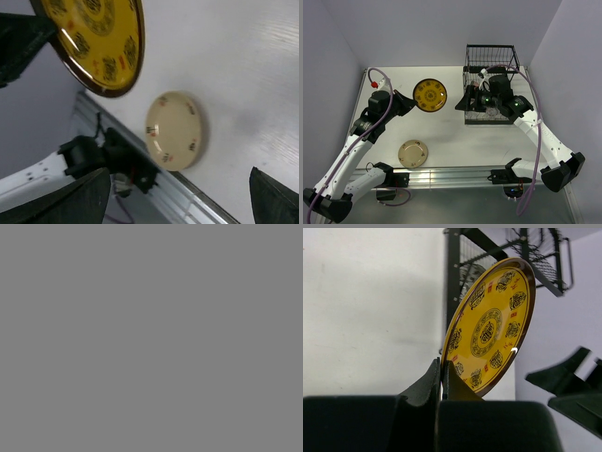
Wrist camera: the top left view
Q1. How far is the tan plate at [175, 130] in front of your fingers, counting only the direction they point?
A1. Around 27.3 centimetres to go.

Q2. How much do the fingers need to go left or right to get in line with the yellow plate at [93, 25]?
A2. 7.1 centimetres to the left.

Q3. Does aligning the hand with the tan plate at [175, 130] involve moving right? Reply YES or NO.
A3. NO

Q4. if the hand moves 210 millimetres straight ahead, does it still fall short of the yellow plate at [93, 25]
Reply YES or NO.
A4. NO

